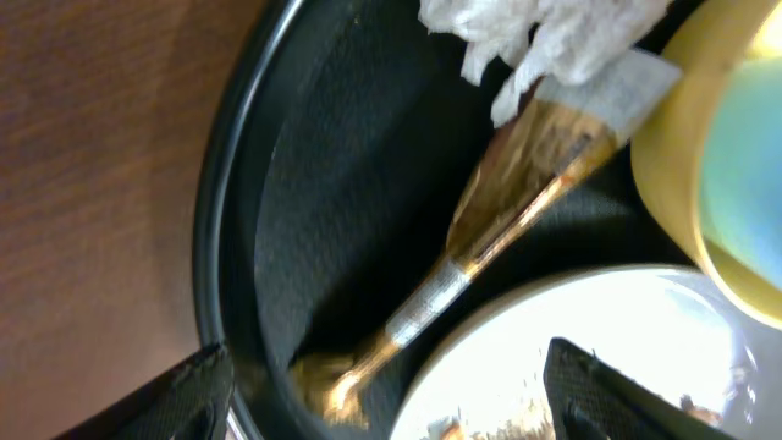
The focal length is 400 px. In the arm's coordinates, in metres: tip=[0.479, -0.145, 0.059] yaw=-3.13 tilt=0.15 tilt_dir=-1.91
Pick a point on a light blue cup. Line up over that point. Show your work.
Light blue cup: at (750, 246)
Spot straight below the gripper: (381, 256)
Gap right in the image ≈ 0.094 m
Gap up in the image ≈ 0.025 m
Image right, in the arm's axes = (cos(yaw), sin(yaw)) = (cos(-3.13), sin(-3.13)) = (-1.000, -0.012)
Image up, in the arm's axes = (-sin(yaw), cos(yaw)) = (0.012, -1.000)
Move = gap right × image right + gap up × image up = 0.094 × (-1.000, -0.012) + 0.025 × (0.012, -1.000) = (-0.094, -0.026) m
Goal = tip + move = (0.479, -0.145) + (-0.094, -0.026) = (0.385, -0.171) m
Distance to move = √((-0.094)² + (-0.026)²) = 0.098 m
Lined up already (within 0.02 m)? 0.098 ≥ 0.02, so no
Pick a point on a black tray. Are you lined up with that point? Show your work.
Black tray: at (351, 132)
Spot straight below the gripper: (381, 256)
Gap right in the image ≈ -0.010 m
Gap up in the image ≈ 0.048 m
Image right, in the arm's axes = (cos(yaw), sin(yaw)) = (cos(-3.13), sin(-3.13)) = (-1.000, -0.012)
Image up, in the arm's axes = (-sin(yaw), cos(yaw)) = (0.012, -1.000)
Move = gap right × image right + gap up × image up = -0.010 × (-1.000, -0.012) + 0.048 × (0.012, -1.000) = (0.011, -0.048) m
Goal = tip + move = (0.479, -0.145) + (0.011, -0.048) = (0.490, -0.193) m
Distance to move = √(0.011² + (-0.048)²) = 0.049 m
Lined up (within 0.02 m)? 0.049 ≥ 0.02, so no
